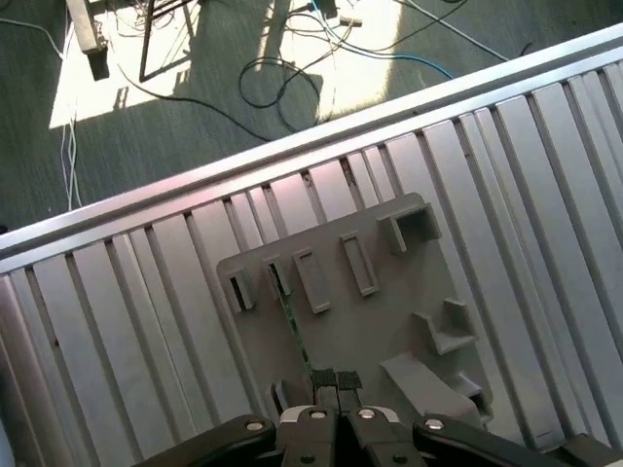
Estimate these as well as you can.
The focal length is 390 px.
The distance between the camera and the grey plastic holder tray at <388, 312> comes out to 36 cm.
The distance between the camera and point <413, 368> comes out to 33 cm.
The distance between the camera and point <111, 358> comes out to 36 cm.
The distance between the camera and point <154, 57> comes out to 121 cm.
